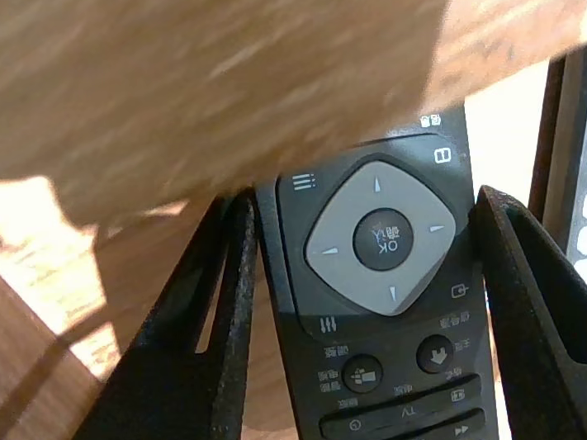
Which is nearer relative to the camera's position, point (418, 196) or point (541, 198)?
point (418, 196)

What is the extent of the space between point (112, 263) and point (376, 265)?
0.096 metres

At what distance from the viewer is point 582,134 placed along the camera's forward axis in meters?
0.136

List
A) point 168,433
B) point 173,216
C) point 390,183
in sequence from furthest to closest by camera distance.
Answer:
point 173,216 → point 390,183 → point 168,433

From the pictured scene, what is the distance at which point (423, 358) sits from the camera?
9.9cm

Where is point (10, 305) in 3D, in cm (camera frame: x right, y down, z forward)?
(-8.1, 2.5, 16.0)

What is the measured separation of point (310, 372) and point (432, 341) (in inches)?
0.91

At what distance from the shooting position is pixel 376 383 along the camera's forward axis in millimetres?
99

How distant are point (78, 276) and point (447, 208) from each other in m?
0.116

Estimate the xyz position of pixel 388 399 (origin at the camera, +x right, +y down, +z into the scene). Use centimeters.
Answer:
(1.8, 3.3, 10.0)

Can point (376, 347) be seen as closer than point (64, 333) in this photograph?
Yes

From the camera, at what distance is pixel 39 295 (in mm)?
166

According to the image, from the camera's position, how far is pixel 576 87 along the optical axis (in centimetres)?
13.7

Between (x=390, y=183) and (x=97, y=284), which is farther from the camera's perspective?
(x=97, y=284)

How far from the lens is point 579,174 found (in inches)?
5.49

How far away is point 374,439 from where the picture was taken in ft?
0.327

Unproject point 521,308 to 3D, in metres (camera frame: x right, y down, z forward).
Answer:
(0.034, 0.013, 0.078)

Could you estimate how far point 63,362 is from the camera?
168 mm

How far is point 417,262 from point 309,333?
0.023m

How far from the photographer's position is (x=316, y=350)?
0.321ft

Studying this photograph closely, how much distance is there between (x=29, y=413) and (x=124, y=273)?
1.74 inches

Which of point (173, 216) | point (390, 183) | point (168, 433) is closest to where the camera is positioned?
point (168, 433)

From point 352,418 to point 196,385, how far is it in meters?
0.043
